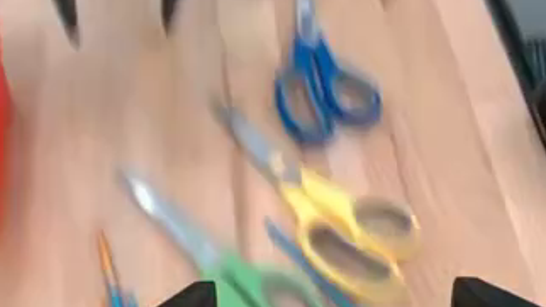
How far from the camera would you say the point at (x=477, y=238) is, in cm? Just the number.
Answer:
35.8
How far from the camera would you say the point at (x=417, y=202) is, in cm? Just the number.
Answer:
37.2
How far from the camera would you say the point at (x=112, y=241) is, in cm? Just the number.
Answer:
35.3
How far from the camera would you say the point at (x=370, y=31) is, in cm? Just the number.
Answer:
46.4
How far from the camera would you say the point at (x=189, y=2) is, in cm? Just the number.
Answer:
47.3
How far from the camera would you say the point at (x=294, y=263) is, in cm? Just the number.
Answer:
34.6
